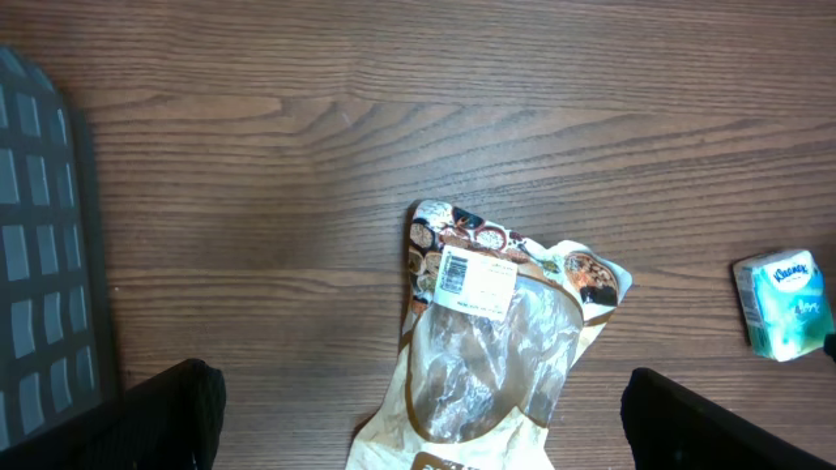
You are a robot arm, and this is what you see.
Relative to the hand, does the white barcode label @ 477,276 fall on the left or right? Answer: right
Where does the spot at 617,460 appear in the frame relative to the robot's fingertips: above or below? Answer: below
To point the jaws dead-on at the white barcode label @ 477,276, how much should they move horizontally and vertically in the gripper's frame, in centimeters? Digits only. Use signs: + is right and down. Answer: [3.6, 6.9]
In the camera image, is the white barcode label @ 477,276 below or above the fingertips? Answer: above
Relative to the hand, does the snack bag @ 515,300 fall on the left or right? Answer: right
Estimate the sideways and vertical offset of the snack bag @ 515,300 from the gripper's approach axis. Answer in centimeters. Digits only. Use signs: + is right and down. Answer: [6.1, 8.4]
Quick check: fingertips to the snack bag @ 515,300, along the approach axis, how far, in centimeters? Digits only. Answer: 15.5
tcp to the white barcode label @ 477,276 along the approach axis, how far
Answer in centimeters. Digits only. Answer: 16.1
